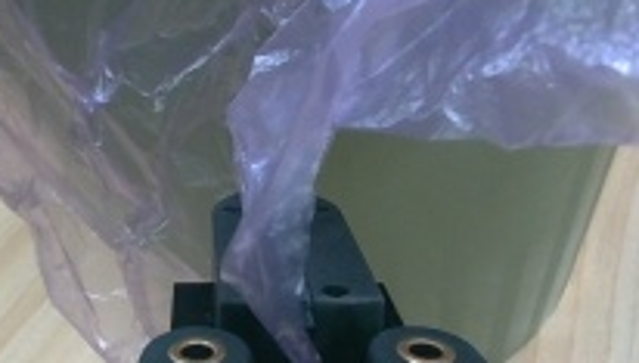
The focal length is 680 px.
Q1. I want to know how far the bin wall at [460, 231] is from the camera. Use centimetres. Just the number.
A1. 16.9

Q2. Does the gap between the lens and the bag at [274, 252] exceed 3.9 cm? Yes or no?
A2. Yes

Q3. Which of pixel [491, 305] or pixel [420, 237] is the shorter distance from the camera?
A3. pixel [420, 237]

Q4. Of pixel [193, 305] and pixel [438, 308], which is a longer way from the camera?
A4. pixel [438, 308]

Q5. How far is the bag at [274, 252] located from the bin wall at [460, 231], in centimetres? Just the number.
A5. 8.8

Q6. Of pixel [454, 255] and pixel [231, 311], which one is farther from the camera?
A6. pixel [454, 255]

